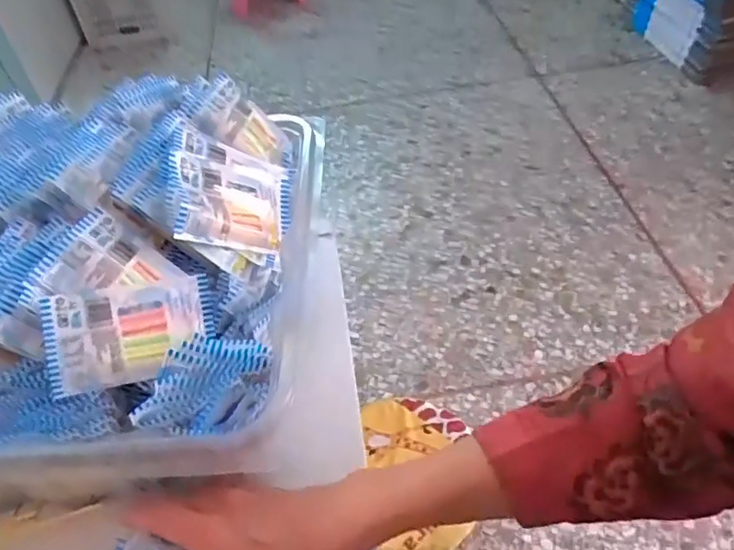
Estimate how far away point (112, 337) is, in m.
0.381
